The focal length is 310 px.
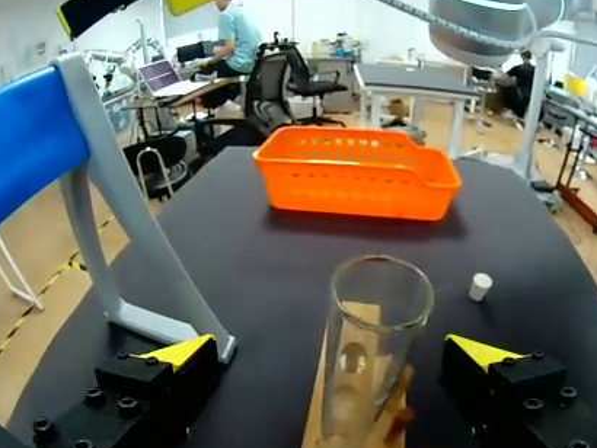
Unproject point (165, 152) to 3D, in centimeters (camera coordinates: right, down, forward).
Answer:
(-53.3, -28.3, 112.6)

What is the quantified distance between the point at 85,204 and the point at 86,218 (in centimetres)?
1.5

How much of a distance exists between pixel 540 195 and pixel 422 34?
366.6 cm

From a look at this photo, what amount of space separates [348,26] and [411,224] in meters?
4.967

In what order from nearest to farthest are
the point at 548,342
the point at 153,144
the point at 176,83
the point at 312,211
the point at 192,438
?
the point at 192,438, the point at 548,342, the point at 312,211, the point at 153,144, the point at 176,83

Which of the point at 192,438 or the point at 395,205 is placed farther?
the point at 395,205

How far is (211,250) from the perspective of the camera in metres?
0.399

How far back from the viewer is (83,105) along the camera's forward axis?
0.485ft

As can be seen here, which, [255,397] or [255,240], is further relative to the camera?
[255,240]

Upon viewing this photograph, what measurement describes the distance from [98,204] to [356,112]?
3.120 m

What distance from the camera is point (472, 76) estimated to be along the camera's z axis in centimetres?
367.0

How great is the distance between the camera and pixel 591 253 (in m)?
1.312

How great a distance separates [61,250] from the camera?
5.606 feet

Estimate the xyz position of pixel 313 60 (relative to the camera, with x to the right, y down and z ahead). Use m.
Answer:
(0.150, -2.011, 3.420)

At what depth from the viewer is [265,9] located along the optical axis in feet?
14.123

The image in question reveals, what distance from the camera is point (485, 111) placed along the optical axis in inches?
154.85

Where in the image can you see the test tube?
(374, 329)

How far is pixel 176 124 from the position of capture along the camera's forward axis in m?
2.738
